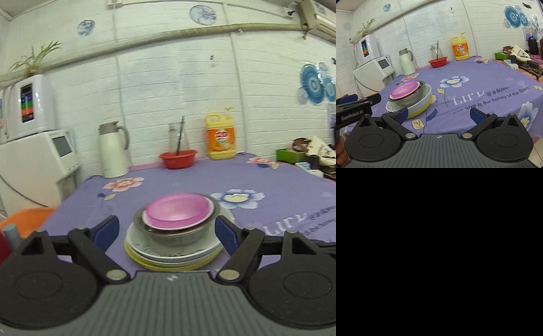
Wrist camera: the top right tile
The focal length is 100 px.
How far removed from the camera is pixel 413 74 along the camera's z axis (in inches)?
34.02

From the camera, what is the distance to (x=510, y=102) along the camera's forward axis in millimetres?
205

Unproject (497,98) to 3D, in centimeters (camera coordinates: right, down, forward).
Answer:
(16.5, 4.3, 24.0)

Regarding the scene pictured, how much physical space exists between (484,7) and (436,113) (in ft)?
3.839

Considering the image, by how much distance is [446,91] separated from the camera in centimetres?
37.5

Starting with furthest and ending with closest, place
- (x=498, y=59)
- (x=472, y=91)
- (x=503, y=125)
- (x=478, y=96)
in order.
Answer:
(x=498, y=59) → (x=472, y=91) → (x=478, y=96) → (x=503, y=125)

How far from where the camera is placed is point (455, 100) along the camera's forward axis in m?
0.301

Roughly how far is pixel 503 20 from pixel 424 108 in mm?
1259

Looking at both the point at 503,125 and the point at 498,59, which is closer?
the point at 503,125

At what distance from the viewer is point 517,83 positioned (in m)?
0.264

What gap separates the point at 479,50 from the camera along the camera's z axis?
933 millimetres

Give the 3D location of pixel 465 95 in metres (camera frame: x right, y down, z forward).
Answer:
(0.082, 0.038, 0.306)

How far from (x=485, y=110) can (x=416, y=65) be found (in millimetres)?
906

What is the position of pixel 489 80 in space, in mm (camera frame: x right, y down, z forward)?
(199, -15, 356)

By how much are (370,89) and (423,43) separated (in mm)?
763

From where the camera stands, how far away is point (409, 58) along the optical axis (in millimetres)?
865

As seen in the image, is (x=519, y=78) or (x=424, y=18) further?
(x=424, y=18)

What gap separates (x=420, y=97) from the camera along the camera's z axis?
0.288 m

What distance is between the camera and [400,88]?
32.6cm

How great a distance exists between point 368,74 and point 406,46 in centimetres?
50.1

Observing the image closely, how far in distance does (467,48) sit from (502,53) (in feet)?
1.328

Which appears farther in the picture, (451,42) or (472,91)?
(451,42)

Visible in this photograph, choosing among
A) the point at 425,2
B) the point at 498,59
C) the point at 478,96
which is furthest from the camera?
the point at 498,59
